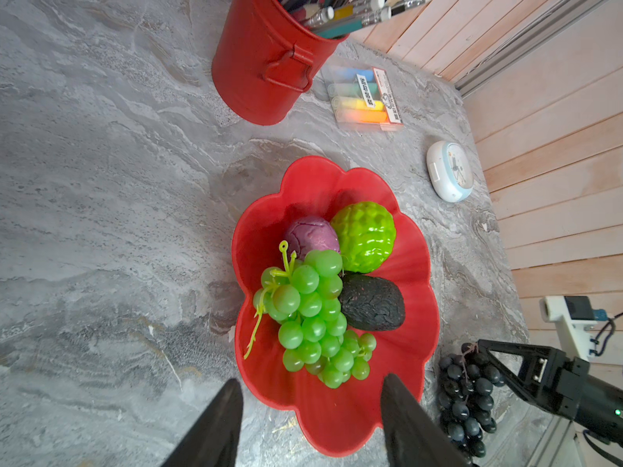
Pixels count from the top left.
How far in front of the tool tip does the small wrinkly purple ball at pixel 309,234 sit along the tool axis, ignoring sideways offset? I need it in cm.
14.9
Which do the jaws come closer to, the dark avocado or the red pencil cup?
dark avocado
Wrist camera view: which way, up or down, to aim the gripper at the red flower-shaped fruit bowl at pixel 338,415?
down
